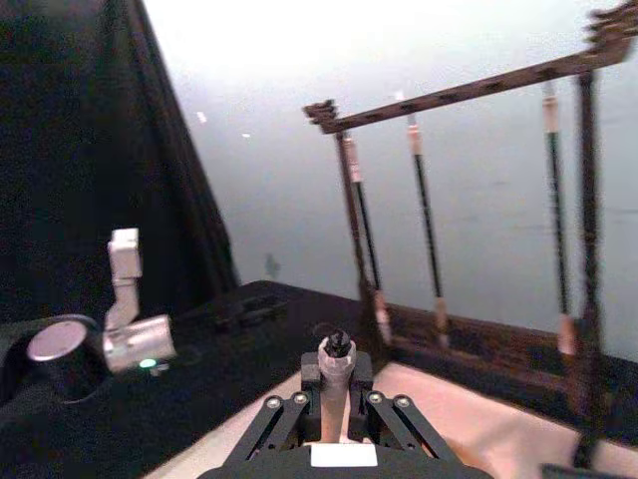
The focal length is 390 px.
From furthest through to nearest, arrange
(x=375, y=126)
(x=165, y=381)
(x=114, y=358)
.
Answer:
1. (x=165, y=381)
2. (x=375, y=126)
3. (x=114, y=358)

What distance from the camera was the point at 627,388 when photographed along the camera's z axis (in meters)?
0.41

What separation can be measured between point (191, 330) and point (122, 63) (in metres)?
0.82

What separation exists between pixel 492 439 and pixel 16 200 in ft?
3.26

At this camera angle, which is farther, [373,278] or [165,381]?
[165,381]

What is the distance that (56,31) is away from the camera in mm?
896

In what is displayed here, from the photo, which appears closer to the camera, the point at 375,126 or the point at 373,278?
the point at 373,278

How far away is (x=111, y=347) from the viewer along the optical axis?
1.492 feet

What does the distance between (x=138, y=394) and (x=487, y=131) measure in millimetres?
664

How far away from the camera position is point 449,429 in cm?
42.1

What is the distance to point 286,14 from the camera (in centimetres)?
67.9

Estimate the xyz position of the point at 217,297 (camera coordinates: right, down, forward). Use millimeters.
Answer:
(-260, 152, 1030)

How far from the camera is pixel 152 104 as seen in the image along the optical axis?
1.04 meters

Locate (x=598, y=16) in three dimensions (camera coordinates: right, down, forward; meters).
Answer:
(0.192, -0.152, 0.266)

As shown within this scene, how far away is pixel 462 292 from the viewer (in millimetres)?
607

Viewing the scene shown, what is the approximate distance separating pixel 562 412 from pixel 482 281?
0.21 metres

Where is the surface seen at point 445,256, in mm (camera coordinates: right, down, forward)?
(199, 26, 607)

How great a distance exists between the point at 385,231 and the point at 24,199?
789mm

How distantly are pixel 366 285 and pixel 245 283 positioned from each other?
2.044ft

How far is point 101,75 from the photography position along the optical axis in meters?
0.96

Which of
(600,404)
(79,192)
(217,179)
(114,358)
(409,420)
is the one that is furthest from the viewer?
(217,179)

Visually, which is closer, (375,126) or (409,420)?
(409,420)

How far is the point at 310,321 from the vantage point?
2.479 ft
